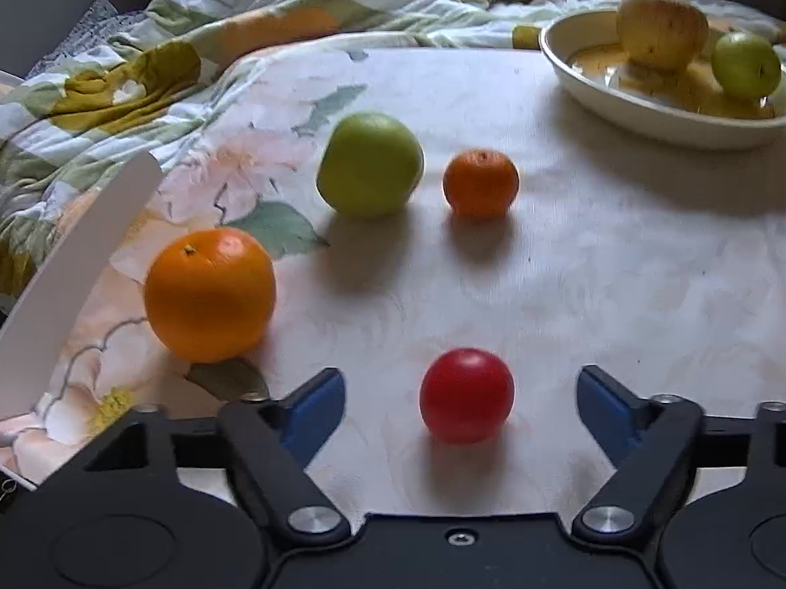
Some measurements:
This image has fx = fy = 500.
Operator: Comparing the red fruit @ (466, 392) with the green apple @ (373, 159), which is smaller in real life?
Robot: red fruit
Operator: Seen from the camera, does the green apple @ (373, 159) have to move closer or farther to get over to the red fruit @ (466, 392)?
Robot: closer
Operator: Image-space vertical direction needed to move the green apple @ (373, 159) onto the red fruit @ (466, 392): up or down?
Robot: down
